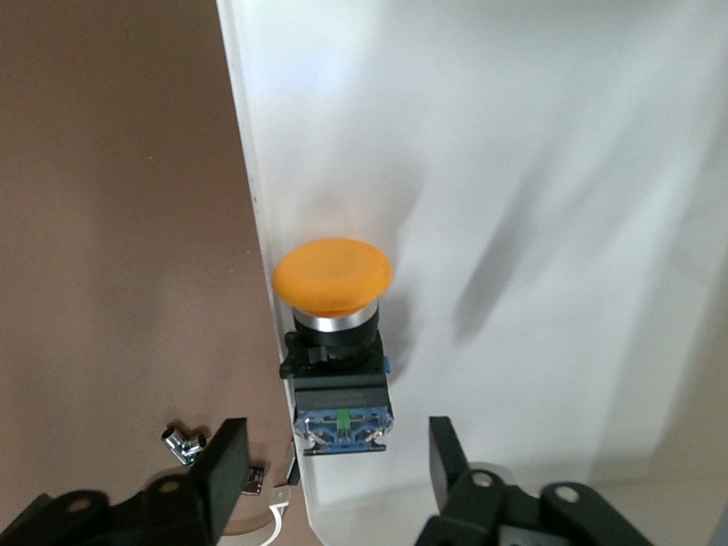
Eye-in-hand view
The distance between the lens and the yellow-capped push button is 9.3 inches.
To face the yellow-capped push button head-on, the hand should translate 0.4 inches to the left and 1.9 inches up.
